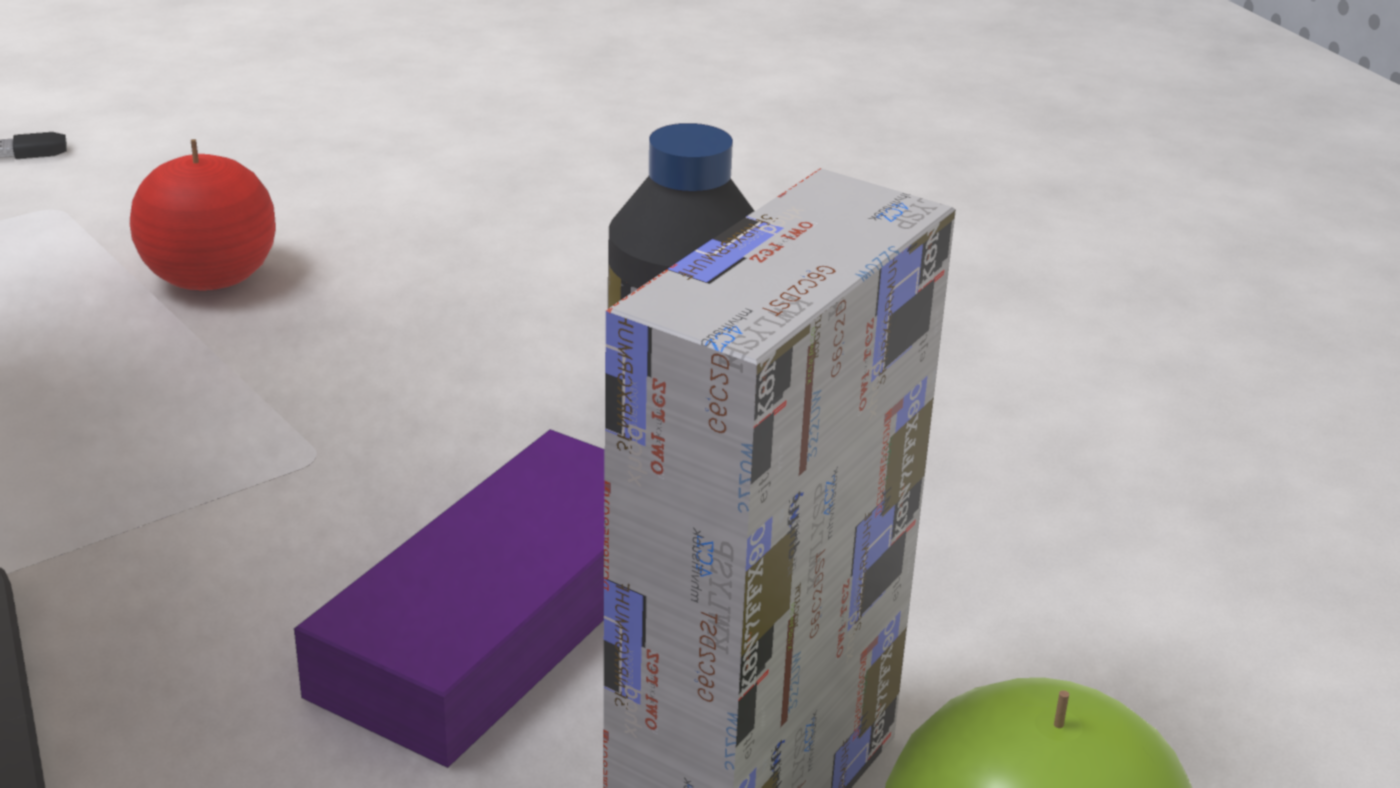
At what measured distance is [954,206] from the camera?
34.79 inches

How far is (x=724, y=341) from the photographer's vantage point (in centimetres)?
40.3

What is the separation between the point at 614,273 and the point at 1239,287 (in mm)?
316

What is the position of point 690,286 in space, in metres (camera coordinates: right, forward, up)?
(-0.002, 0.424, 0.025)

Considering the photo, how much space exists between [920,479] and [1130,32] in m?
0.668

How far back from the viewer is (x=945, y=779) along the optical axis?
452 millimetres

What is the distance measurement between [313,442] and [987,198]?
369 mm

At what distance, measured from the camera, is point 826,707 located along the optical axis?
0.501 meters

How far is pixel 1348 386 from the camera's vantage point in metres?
0.750

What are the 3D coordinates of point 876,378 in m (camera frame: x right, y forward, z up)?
(0.044, 0.457, 0.004)

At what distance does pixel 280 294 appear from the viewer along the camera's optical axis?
31.00 inches

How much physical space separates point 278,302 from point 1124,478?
1.182 feet

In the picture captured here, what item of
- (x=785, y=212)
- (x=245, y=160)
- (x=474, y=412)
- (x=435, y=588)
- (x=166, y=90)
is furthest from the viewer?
(x=166, y=90)

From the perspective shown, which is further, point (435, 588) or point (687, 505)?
point (435, 588)

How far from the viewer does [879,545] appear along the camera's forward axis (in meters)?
0.496

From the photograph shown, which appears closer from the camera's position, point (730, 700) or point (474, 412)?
point (730, 700)

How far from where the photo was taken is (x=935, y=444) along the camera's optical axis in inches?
27.66
